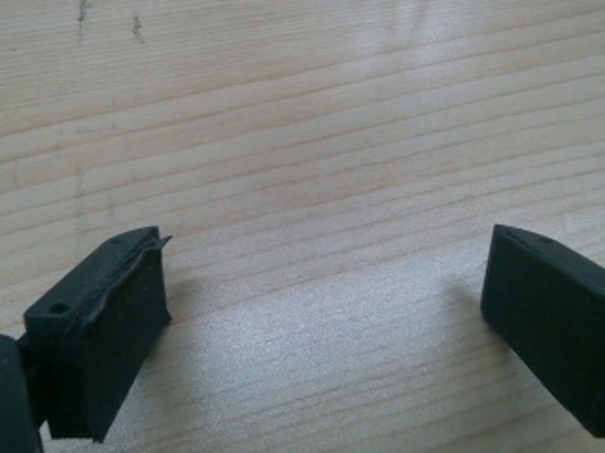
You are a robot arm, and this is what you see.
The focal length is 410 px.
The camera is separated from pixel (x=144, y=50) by 6 in.
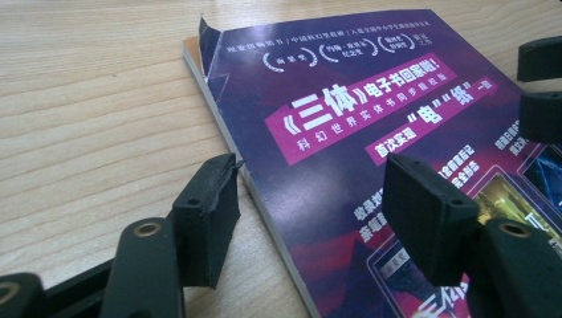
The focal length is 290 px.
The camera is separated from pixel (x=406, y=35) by 7 in.
